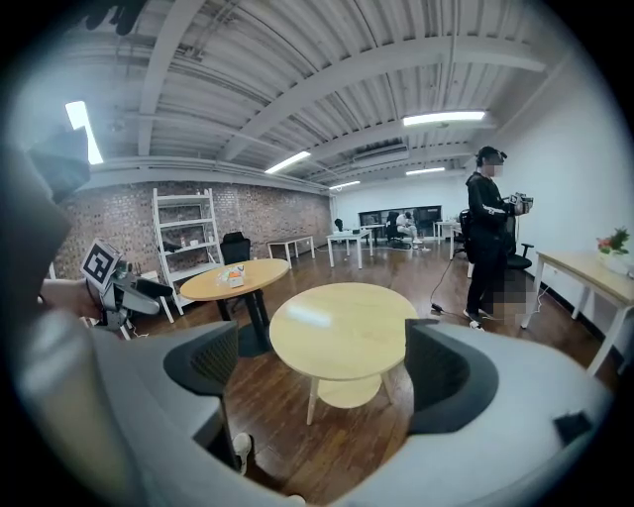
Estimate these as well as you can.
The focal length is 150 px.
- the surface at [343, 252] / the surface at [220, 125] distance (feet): 15.1
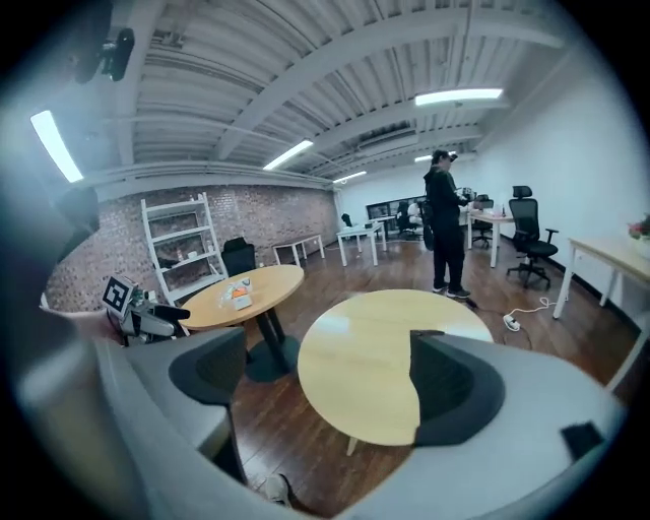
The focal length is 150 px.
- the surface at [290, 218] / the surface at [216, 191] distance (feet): 7.3
